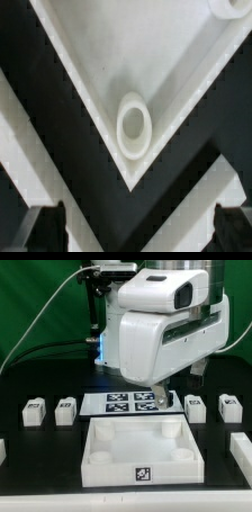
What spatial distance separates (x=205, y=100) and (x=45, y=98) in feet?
0.540

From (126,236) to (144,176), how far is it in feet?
0.160

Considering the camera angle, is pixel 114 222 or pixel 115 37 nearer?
pixel 115 37

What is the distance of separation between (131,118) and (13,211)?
148 mm

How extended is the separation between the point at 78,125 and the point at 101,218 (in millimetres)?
68

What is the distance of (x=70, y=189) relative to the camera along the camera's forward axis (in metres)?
0.197

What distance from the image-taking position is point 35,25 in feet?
0.549

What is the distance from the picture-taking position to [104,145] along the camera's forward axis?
191 mm

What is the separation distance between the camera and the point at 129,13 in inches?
6.73

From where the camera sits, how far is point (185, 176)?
0.661 ft

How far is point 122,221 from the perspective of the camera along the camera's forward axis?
0.682 ft

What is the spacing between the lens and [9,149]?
163 millimetres

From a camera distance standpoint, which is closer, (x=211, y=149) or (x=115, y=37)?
(x=115, y=37)

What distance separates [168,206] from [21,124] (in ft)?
0.535

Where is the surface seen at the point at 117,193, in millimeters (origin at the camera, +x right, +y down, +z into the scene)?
(-12, 45, 201)

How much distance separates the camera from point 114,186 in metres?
0.200

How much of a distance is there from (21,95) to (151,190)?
147mm

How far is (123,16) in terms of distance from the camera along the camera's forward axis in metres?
0.171

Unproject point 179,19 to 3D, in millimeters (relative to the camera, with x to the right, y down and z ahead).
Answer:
(50, -57, 172)

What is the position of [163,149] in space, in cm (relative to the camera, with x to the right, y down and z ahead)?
(3.9, 1.5, 19.5)

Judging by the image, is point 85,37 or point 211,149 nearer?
point 85,37
